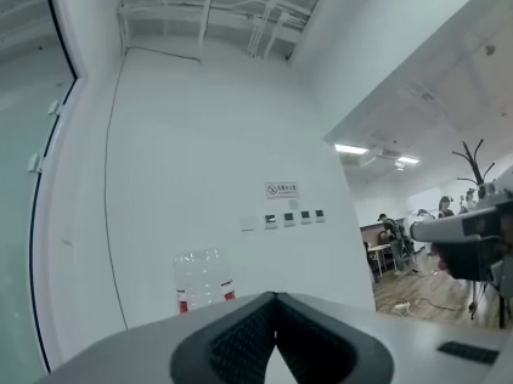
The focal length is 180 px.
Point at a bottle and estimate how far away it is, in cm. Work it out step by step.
Location: (201, 281)
Edges: (175, 283), (232, 272)
Apparent size = √((232 - 175)² + (283 - 272)²) = 58 px
True size ≈ 23.3 cm
Depth = focal length · true size / apparent size = 180 · 23.3 / 58 = 72.3 cm
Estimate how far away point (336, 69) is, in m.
1.38
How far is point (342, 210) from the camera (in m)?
1.43
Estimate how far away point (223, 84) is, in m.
1.36
